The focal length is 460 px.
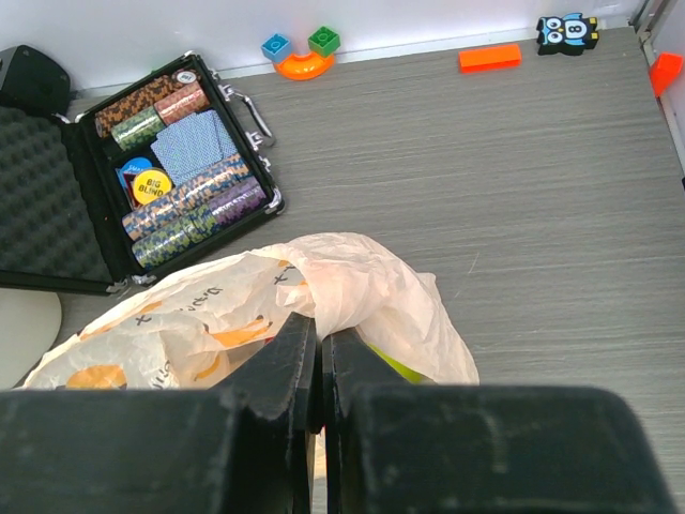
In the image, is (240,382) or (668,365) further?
(668,365)

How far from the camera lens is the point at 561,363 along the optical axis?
1.575ft

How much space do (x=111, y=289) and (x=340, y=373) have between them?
0.52 m

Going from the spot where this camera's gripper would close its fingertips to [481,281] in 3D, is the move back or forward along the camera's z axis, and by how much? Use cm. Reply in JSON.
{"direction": "forward", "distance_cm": 37.3}

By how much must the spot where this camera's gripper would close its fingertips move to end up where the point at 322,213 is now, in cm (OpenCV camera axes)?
(-1.8, -7.2, 43.3)

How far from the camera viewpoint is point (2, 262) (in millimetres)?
430

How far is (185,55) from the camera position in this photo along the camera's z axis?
0.66 m

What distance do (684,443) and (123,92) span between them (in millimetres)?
791

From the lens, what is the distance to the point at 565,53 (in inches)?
24.04

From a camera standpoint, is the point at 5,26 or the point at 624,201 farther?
the point at 5,26

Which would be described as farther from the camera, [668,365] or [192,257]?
[192,257]

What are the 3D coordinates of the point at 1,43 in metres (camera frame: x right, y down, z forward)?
(-0.501, -0.314, 0.657)

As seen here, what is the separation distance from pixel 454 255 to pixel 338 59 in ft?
1.11

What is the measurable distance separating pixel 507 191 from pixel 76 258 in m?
0.51

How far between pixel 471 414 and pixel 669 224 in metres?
0.60

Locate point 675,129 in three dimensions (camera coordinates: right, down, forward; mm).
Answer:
(414, -159, 583)

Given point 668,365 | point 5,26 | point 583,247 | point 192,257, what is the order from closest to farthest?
1. point 668,365
2. point 583,247
3. point 192,257
4. point 5,26

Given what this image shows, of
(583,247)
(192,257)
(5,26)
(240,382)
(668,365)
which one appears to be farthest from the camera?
(5,26)

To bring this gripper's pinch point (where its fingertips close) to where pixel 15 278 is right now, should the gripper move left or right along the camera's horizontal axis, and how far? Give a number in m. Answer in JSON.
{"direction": "left", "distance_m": 0.309}

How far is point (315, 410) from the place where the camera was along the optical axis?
0.10 m

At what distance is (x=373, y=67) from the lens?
25.69 inches

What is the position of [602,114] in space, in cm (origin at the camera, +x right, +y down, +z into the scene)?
(31.8, -17.5, 57.4)

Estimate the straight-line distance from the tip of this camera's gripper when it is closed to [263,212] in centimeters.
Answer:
42.6

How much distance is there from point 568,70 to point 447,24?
17.1 centimetres

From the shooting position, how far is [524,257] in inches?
20.65

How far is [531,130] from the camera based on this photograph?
58.0 centimetres

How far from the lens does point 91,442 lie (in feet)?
0.10
